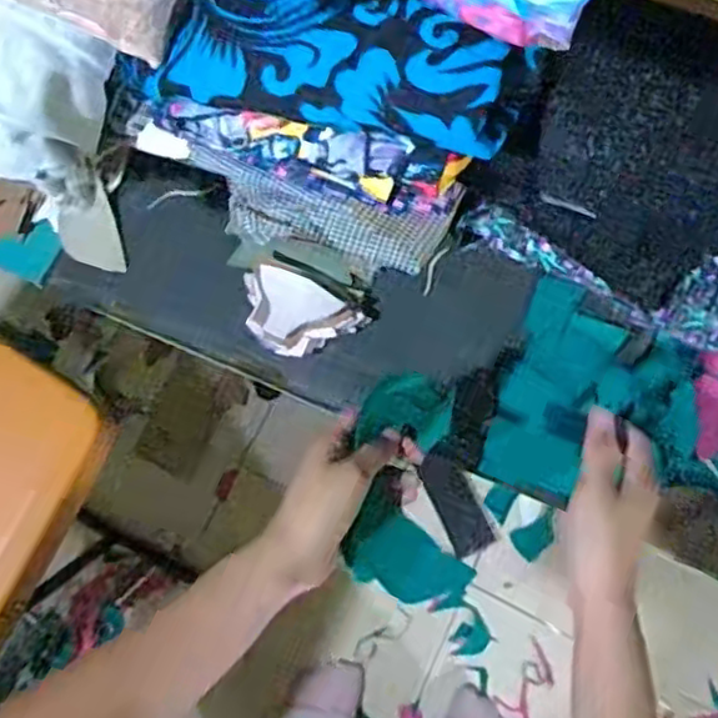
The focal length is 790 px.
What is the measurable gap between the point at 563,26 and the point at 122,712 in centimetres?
39.4

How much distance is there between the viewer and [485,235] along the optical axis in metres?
0.447

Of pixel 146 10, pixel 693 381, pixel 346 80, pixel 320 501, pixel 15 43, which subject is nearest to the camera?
pixel 346 80

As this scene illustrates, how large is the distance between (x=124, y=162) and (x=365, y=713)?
0.891m

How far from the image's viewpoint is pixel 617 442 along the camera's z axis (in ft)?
1.699

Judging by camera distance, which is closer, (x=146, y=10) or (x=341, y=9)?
(x=341, y=9)

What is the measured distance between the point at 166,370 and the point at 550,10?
4.072ft

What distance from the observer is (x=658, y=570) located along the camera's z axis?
1.272 meters

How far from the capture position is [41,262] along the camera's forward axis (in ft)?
2.489

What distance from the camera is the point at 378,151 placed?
14.58 inches

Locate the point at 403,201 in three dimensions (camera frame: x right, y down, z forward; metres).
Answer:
(0.025, -0.088, 0.428)

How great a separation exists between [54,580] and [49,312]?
453mm

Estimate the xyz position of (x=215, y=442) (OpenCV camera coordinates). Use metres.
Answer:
(-0.238, 0.133, 1.383)

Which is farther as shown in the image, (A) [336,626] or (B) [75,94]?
(A) [336,626]

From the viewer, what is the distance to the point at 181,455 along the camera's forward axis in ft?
4.506

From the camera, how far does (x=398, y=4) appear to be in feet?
1.074

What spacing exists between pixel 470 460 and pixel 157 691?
0.886 m

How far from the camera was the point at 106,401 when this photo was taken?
1.352m

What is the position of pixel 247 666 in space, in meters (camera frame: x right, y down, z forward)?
(-0.163, 0.454, 1.290)

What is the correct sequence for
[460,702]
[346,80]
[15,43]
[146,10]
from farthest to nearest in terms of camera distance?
1. [460,702]
2. [15,43]
3. [146,10]
4. [346,80]

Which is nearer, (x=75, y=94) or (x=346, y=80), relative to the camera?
(x=346, y=80)

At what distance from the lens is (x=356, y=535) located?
1.799 ft

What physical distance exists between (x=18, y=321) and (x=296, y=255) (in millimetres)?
940
